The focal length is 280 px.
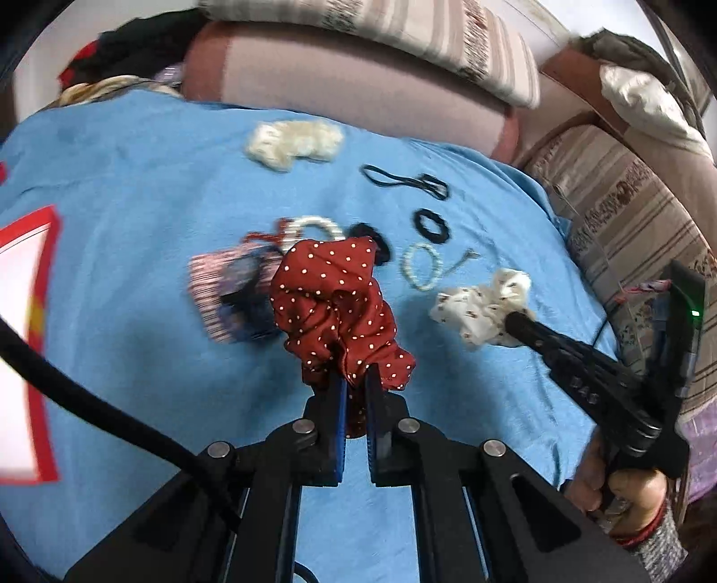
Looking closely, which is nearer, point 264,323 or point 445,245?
point 264,323

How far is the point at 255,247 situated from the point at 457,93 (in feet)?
1.81

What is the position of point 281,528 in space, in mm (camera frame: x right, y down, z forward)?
(-16, 48, 41)

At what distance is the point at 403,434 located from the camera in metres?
0.07

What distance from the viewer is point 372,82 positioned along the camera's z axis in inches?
15.89

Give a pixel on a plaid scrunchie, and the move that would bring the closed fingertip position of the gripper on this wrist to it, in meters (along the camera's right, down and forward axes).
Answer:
(224, 292), offset (-0.090, -0.040, 0.043)

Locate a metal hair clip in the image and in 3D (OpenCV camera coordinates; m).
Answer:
(462, 260), at (0.134, -0.050, 0.329)

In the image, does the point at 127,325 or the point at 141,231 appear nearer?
the point at 127,325

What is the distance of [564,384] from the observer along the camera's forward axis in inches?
4.24

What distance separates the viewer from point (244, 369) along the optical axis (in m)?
0.18

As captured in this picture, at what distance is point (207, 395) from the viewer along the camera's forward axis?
16.3cm

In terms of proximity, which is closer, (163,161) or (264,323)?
(264,323)

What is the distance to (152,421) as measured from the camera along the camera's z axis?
0.449 feet

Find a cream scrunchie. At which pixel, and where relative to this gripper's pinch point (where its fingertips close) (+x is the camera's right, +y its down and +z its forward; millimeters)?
(294, 144), offset (-76, -224, 160)

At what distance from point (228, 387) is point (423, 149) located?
51.6cm

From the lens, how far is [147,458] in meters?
0.12

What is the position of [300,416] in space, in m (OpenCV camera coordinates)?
(-0.039, 0.082, 0.179)

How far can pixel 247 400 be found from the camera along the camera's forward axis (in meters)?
0.17

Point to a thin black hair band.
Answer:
(403,182)

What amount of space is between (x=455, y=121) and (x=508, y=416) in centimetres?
57.6

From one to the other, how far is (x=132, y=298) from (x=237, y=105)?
425 mm

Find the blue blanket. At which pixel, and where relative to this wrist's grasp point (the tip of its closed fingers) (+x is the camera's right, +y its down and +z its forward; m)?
[135,180], offset (-0.260, -0.176, 0.091)

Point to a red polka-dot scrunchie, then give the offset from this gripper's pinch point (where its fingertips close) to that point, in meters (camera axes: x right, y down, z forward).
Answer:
[332, 296], offset (-0.010, -0.036, -0.011)
